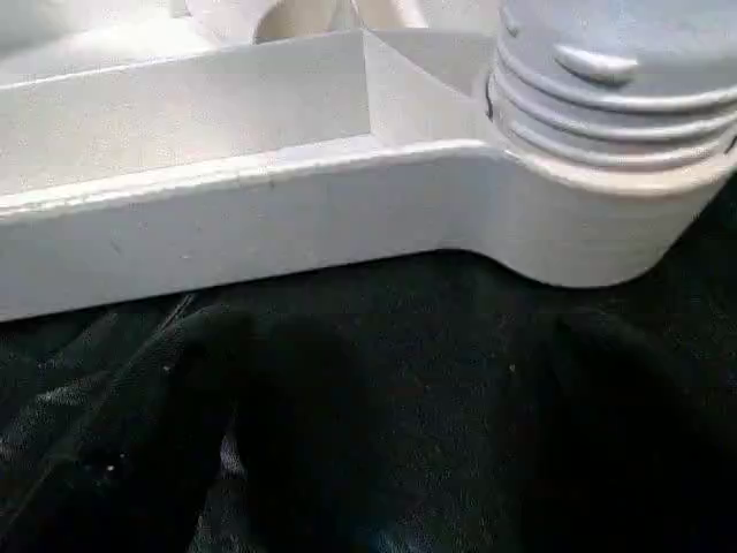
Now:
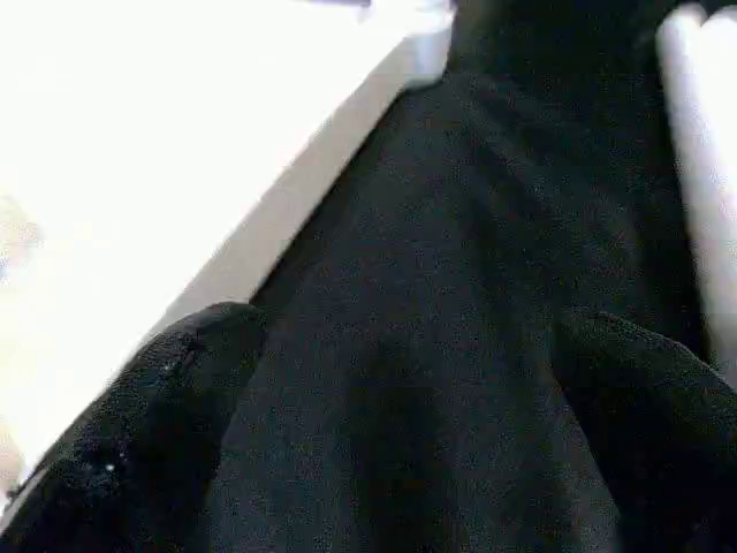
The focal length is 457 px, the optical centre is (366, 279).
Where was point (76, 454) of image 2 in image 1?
on the gripper
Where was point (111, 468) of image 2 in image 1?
on the gripper
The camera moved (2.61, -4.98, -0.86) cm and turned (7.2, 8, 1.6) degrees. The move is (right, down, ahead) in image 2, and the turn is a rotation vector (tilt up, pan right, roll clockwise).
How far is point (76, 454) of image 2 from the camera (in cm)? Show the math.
Match in image 1: it moves with the camera, so can't triangulate
Estimated depth ~ 5.6 cm
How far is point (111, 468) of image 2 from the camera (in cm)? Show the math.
Match in image 1: it moves with the camera, so can't triangulate
Estimated depth ~ 5.5 cm
